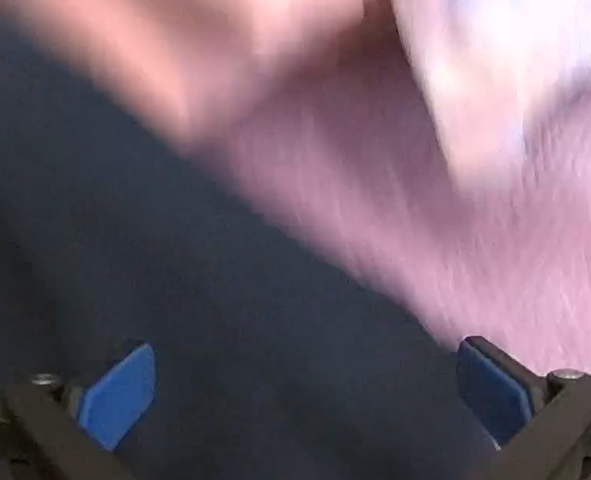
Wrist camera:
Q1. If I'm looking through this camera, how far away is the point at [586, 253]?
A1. 38.3 cm.

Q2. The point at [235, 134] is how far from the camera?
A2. 35.6 cm.

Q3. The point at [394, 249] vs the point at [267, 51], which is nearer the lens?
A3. The point at [267, 51].

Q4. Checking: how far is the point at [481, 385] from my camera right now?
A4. 11.0 cm.

